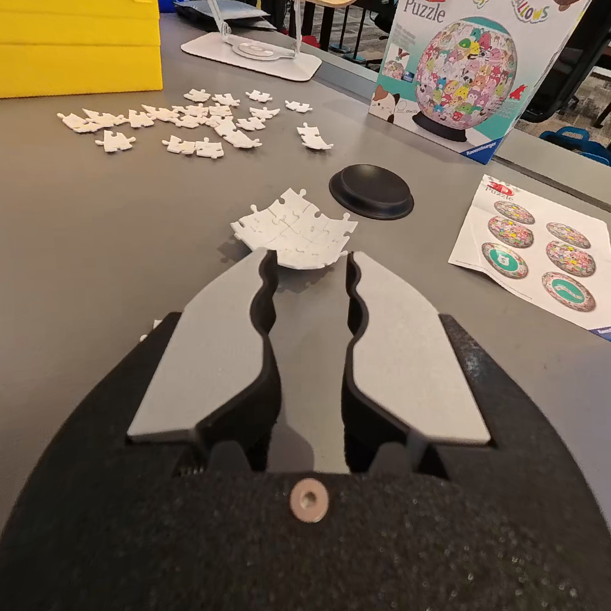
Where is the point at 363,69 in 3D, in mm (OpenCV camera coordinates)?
(119, -480, 605)

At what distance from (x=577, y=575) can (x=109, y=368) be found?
196 mm

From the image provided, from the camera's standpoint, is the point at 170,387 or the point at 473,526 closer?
the point at 473,526

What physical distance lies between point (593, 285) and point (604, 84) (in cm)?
576.8

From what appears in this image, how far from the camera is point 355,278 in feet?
0.368

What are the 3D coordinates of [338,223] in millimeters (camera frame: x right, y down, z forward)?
(28, -69, 260)

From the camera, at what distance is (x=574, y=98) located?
3.245m

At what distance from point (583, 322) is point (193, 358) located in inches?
12.22

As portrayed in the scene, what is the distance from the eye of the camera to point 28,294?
19.8cm

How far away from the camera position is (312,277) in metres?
0.242

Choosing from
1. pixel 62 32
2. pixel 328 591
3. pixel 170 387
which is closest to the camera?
pixel 328 591

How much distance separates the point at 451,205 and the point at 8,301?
380 millimetres

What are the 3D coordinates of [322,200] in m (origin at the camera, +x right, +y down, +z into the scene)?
(0.017, -0.105, 0.307)

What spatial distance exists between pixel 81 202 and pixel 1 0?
0.700 feet

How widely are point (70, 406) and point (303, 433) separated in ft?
0.383

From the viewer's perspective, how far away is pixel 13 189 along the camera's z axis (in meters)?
0.250

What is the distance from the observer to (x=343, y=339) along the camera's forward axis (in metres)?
0.213

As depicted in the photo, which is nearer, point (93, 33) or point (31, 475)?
point (31, 475)

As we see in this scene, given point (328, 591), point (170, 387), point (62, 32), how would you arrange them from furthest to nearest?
1. point (62, 32)
2. point (170, 387)
3. point (328, 591)

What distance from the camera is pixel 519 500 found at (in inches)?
2.17

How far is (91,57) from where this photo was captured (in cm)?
33.6

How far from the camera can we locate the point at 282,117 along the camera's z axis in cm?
41.0
